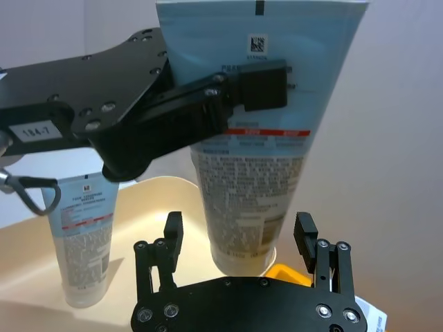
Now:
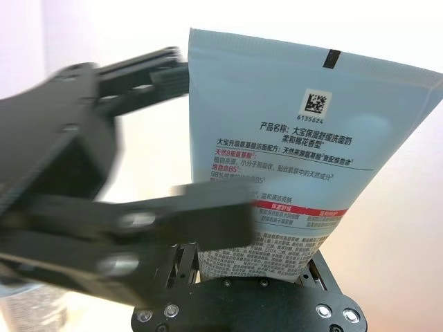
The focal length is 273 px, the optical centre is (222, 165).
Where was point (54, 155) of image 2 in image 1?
[150, 87]
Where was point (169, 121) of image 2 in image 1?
hidden
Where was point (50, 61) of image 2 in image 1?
[89, 39]
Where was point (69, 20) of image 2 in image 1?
out of view
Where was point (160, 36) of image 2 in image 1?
hidden
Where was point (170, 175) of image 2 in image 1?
hidden
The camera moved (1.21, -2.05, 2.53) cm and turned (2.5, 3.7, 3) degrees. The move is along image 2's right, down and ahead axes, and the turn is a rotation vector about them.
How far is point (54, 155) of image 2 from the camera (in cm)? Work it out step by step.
In image 1: (150, 87)
Lens distortion: small
Corrected for the turn = (150, 87) rotated by (-2.5, -3.7, -3) degrees = (128, 103)
Shift in x = 128 − 54 = 74 px
Pixels from centre = 128 − 222 = -94 px
Depth = (focal length × move right − pixels from centre × move ahead) / shift = (273 × 1.21 − (-94) × 2.53) / 74 = (330.33 − (-237.82)) / 74 = 568.15 / 74 = 7.7 cm
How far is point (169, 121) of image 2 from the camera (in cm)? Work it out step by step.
In image 1: hidden, so can't triangulate
Depth ≈ 40.6 cm
